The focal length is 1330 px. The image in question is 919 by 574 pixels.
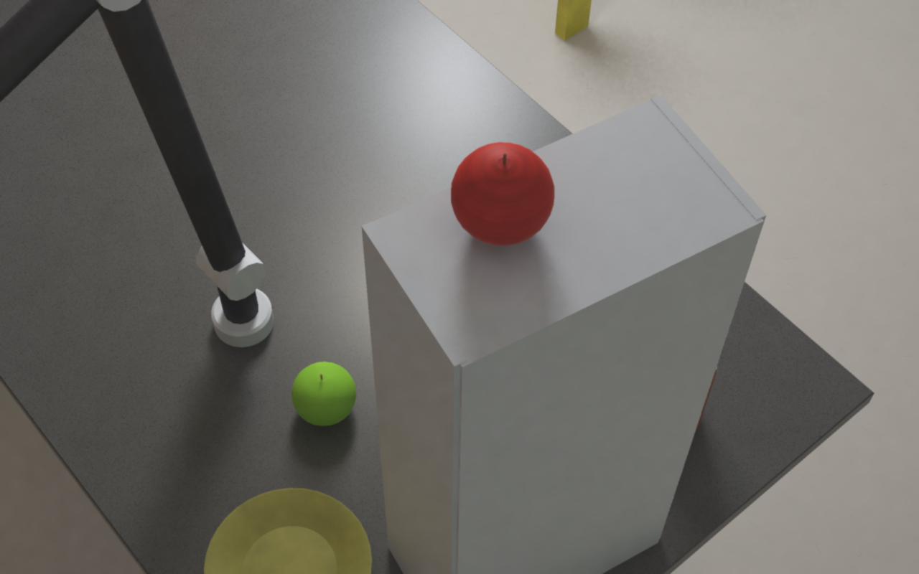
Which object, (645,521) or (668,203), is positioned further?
(645,521)

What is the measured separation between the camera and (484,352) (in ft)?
3.375

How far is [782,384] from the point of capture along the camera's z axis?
5.824 ft

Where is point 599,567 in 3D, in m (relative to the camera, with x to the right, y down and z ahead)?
(0.168, 0.336, 1.597)

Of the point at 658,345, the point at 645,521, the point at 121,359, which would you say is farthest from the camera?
the point at 121,359

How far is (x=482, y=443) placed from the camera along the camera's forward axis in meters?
1.146

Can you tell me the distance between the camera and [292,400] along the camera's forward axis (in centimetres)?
170.4

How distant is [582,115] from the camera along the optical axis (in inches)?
127.04

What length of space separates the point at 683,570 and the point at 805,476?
1.094ft

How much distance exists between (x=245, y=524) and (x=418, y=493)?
38.3 centimetres

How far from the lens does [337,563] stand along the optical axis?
162.1cm

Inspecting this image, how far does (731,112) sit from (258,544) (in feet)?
6.517

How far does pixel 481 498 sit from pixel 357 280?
0.676 m

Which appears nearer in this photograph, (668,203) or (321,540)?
(668,203)

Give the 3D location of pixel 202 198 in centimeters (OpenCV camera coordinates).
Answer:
(-29.6, -10.2, 153.8)

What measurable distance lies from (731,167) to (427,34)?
4.021 feet

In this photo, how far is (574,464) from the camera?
1.299 meters

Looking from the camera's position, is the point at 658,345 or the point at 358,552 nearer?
the point at 658,345

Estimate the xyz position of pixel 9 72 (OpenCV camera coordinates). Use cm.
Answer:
(-41.6, -19.8, 123.3)

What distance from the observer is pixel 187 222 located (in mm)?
1918

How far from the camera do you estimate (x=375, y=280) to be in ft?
3.704

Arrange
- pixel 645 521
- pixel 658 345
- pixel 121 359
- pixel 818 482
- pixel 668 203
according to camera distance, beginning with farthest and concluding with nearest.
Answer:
pixel 818 482, pixel 121 359, pixel 645 521, pixel 658 345, pixel 668 203

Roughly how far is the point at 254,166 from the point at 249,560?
2.051 ft
